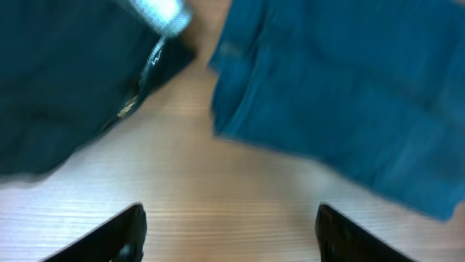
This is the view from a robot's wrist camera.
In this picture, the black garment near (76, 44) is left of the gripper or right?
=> Looks like left.
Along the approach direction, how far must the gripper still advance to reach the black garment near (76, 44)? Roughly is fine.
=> Roughly 5 inches ahead of the tips.
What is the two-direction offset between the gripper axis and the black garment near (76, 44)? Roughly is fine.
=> The gripper should go 5 inches left and 2 inches up.
